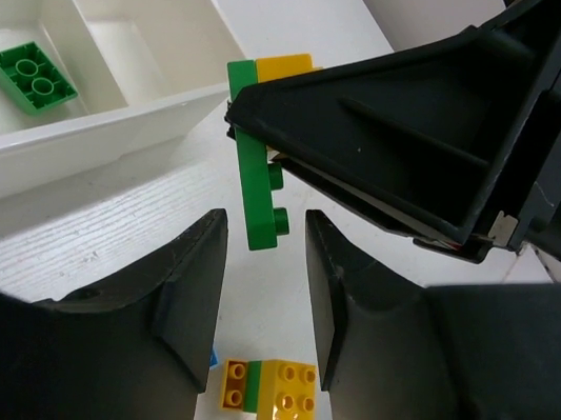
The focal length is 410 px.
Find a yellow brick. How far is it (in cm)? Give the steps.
Pixel: (286, 382)
Opposite edges: (259, 389), (313, 391)
Size in pixels = √((313 − 259)² + (391 − 389)²) = 54 px
Physical size ≈ 3.5 cm
Distance from the camera = focal length × physical size ÷ size in pixels = 410 × 3.5 ÷ 54 = 26.6 cm
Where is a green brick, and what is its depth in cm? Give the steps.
Pixel: (22, 70)
Opposite edges: (9, 95), (50, 61)
Size in pixels = √((50 − 9)² + (95 − 61)²) = 53 px
Physical size ≈ 3.6 cm
Distance from the camera = focal length × physical size ÷ size in pixels = 410 × 3.6 ÷ 53 = 27.8 cm
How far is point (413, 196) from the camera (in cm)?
12.9
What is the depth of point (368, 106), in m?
0.13
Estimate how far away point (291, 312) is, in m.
0.35
